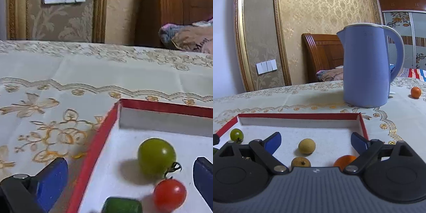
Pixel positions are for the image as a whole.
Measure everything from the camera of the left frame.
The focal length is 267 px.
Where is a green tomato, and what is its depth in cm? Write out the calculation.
Pixel: (156, 156)
Edges: (140, 169), (169, 143)
Size in the image = √((169 − 140)² + (169 − 143)²) = 39 px
True size ≈ 3.4 cm
Distance = focal length × true size / size in the image = 267 × 3.4 / 39 = 23.3 cm
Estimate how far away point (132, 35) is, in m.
1.26
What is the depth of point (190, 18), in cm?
133.5
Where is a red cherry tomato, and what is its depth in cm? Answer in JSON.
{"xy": [169, 195], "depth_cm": 19.1}
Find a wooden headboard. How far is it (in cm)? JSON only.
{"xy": [201, 0], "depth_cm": 139.2}
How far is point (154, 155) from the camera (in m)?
0.22
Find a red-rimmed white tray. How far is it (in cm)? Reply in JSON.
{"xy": [94, 149], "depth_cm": 22.1}
